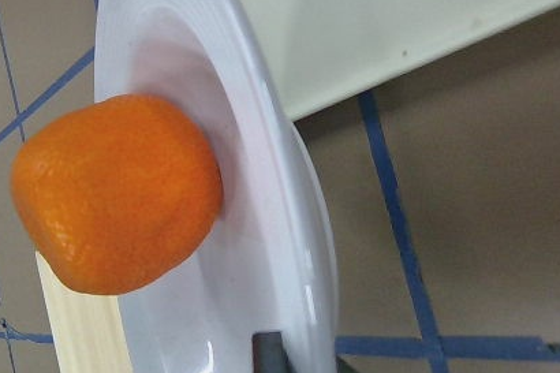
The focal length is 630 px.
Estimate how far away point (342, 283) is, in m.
0.32
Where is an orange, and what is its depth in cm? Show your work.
Pixel: (118, 186)
Opposite edges: (32, 240), (207, 142)
Apparent span = sqrt((207 - 32)^2 + (240 - 142)^2) = 201 px
Physical span: about 6.8 cm
Distance from the camera = focal length * physical span / apparent span = 630 * 6.8 / 201 = 21.3 cm
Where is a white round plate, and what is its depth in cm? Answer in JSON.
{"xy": [175, 41], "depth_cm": 21.7}
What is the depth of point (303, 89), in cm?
32.0
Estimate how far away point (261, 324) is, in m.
0.22
